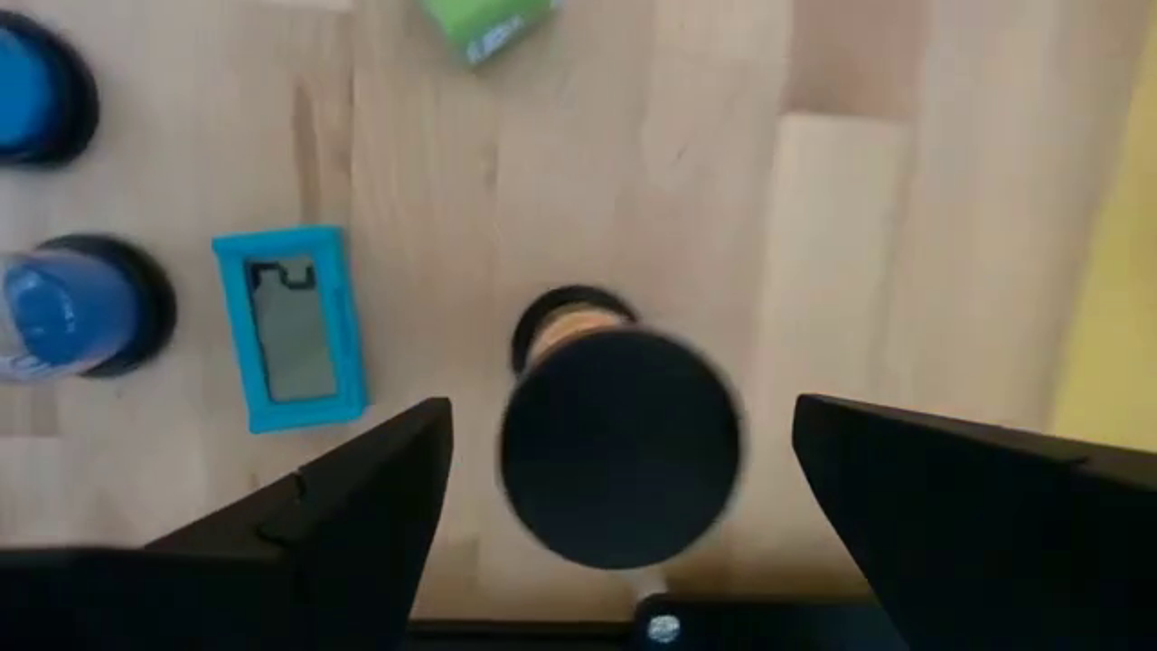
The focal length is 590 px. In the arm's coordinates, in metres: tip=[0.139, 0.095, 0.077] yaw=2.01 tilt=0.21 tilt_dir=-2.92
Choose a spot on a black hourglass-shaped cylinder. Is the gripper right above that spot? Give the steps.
Black hourglass-shaped cylinder: pixel (615, 434)
Going straight down, the gripper lands at: (635, 425)
Offset right in the image ≈ -0.005 m
Offset up in the image ≈ 0.001 m
Image right, in the arm's axes = (cos(yaw), sin(yaw)) = (cos(2.01), sin(2.01)) = (-0.425, 0.905)
Image up, in the arm's axes = (-sin(yaw), cos(yaw)) = (-0.905, -0.425)
Move = offset right × image right + offset up × image up = -0.005 × (-0.425, 0.905) + 0.001 × (-0.905, -0.425) = (0.001, -0.005) m
Goal = tip + move = (0.139, 0.095) + (0.001, -0.005) = (0.140, 0.090) m
Distance to move = √(0.001² + (-0.005)²) = 0.005 m
Lined up (within 0.02 m)? 0.005 < 0.02, so yes
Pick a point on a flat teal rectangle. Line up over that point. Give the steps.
Flat teal rectangle: pixel (288, 330)
Going straight down, the gripper lands at: (635, 425)
Offset right in the image ≈ -0.098 m
Offset up in the image ≈ 0.006 m
Image right, in the arm's axes = (cos(yaw), sin(yaw)) = (cos(2.01), sin(2.01)) = (-0.425, 0.905)
Image up, in the arm's axes = (-sin(yaw), cos(yaw)) = (-0.905, -0.425)
Move = offset right × image right + offset up × image up = -0.098 × (-0.425, 0.905) + 0.006 × (-0.905, -0.425) = (0.036, -0.091) m
Goal = tip + move = (0.139, 0.095) + (0.036, -0.091) = (0.175, 0.004) m
Distance to move = √(0.036² + (-0.091)²) = 0.098 m
Lined up before the move (within 0.02 m)? 0.098 ≥ 0.02, so no
